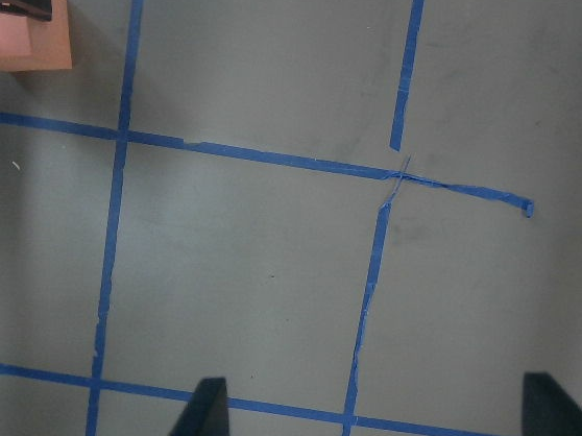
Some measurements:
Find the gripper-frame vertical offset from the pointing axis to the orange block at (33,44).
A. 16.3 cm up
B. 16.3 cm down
A. 16.3 cm up
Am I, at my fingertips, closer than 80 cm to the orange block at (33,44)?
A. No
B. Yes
B. Yes
